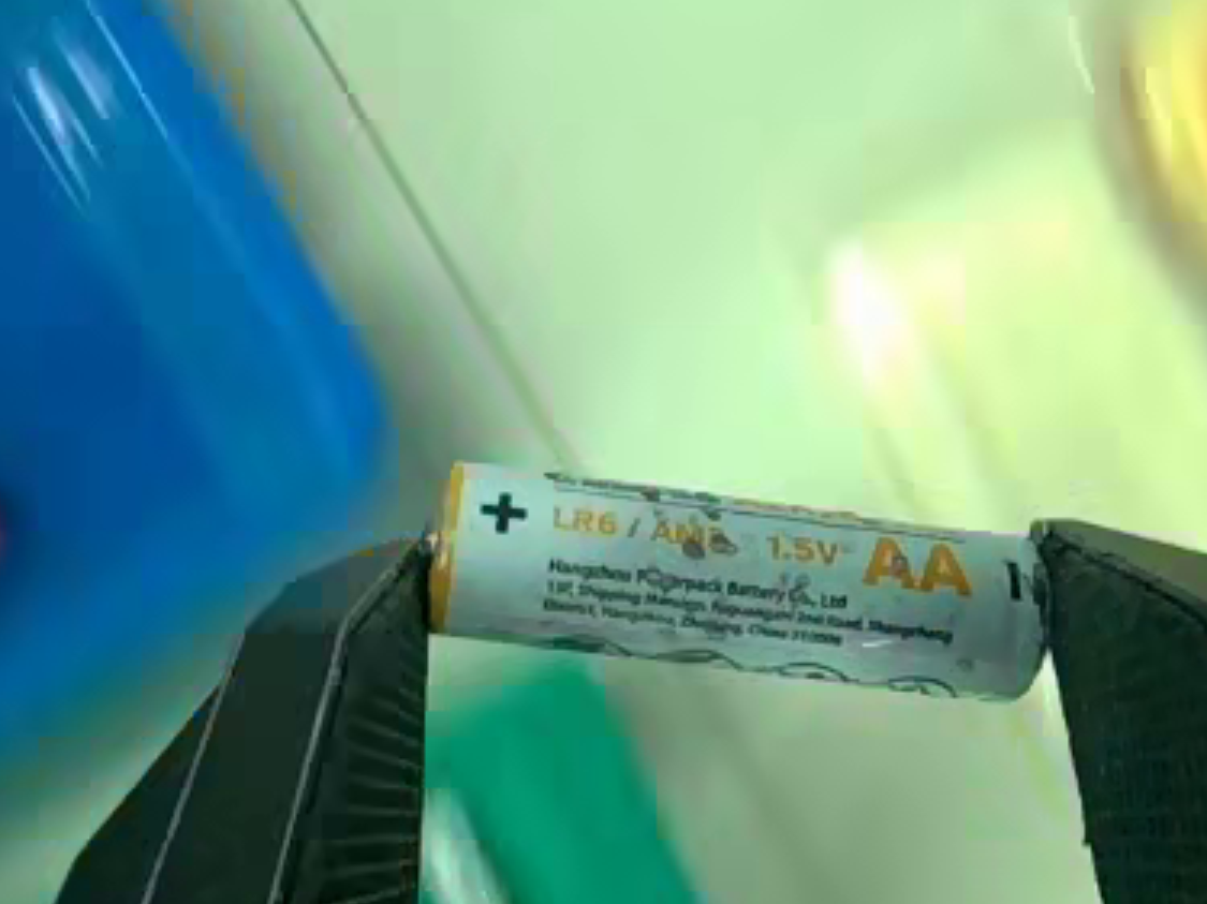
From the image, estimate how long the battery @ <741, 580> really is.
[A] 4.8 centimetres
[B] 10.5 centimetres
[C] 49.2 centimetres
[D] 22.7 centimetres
A

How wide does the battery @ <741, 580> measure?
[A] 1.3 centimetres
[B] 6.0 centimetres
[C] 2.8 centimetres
A

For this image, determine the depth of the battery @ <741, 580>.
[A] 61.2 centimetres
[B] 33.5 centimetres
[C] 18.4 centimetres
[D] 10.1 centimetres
D

